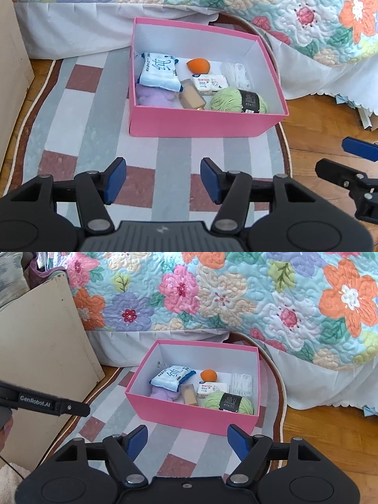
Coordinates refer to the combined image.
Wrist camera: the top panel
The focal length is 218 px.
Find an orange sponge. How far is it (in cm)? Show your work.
Position in the image: (199, 65)
Edge pixels: (187, 67), (210, 65)
Apparent size = √((210 - 187)² + (67 - 65)²) = 23 px
Physical size ≈ 5.1 cm
Distance = focal length · physical size / apparent size = 218 · 5.1 / 23 = 48.3 cm
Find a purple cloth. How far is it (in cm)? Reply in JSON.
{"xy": [155, 99], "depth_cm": 39.9}
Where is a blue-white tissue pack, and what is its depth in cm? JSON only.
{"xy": [159, 70], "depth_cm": 42.1}
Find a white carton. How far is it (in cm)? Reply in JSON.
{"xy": [210, 83], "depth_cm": 46.0}
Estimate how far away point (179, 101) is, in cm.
44.6
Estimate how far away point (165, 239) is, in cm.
5.5
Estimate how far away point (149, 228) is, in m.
0.059
